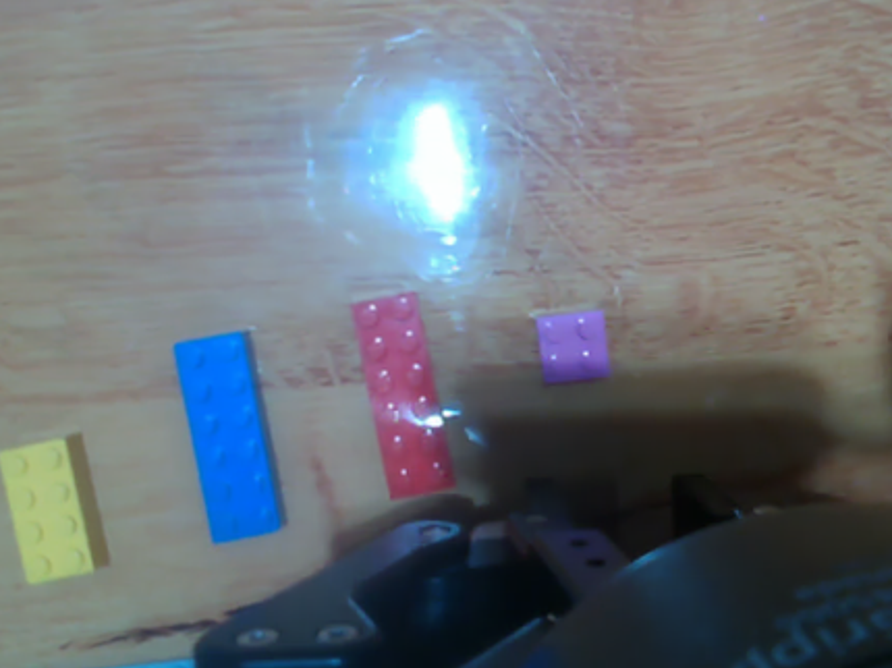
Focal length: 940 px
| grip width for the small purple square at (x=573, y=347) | 16 millimetres |
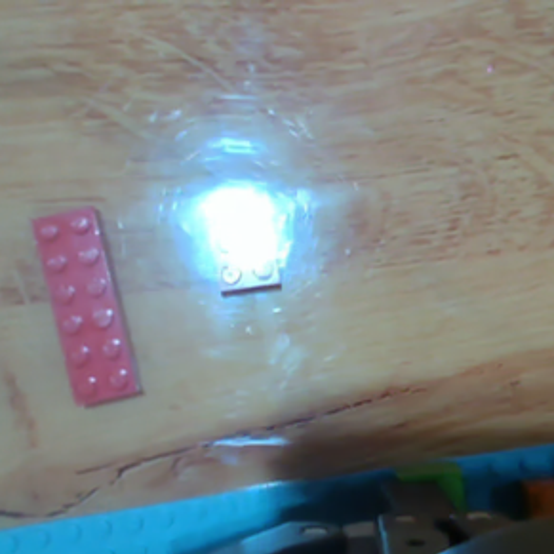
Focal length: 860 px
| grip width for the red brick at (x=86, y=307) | 17 millimetres |
